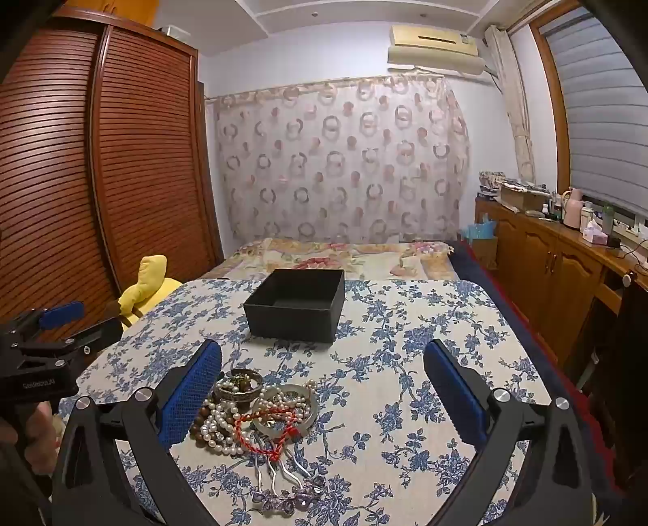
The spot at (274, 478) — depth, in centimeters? 16.3 cm
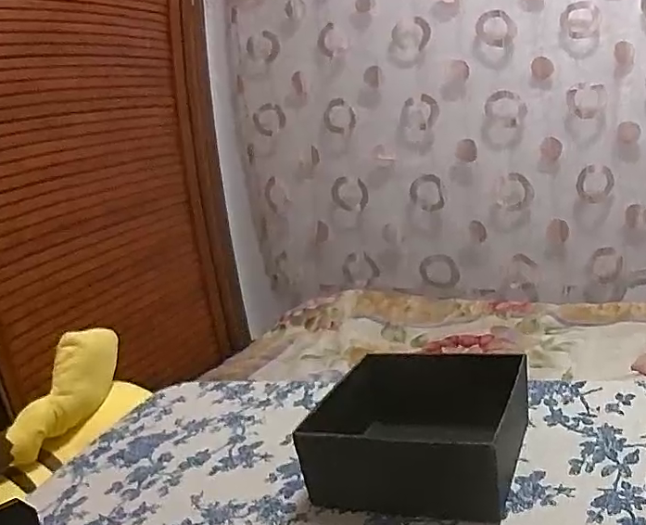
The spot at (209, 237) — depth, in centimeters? 157.1 cm
